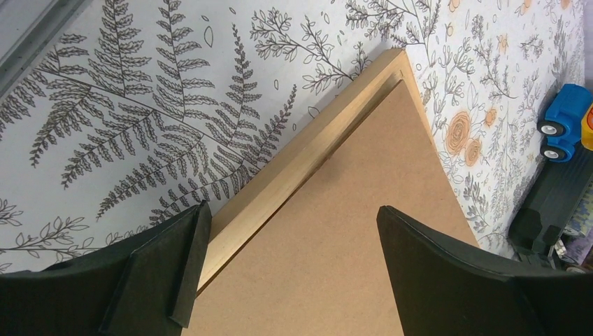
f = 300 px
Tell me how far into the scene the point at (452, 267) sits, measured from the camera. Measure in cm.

7.7 centimetres

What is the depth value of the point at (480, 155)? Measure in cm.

30.3 centimetres

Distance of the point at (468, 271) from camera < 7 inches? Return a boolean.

True

